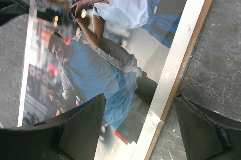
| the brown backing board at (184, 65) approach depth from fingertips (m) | 0.023 |
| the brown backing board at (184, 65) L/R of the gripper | right |
